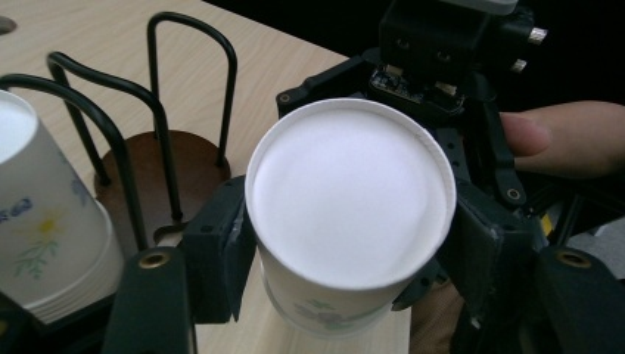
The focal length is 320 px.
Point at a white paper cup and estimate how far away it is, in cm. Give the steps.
Location: (350, 186)
Edges: (258, 145), (415, 273)
Size in pixels = √((415 - 258)² + (273 - 145)²) = 203 px
True size ≈ 4.8 cm
Distance from the camera = focal length × true size / size in pixels = 320 × 4.8 / 203 = 7.6 cm
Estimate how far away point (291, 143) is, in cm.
8.5
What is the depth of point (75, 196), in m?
0.146
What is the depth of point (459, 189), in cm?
8.8
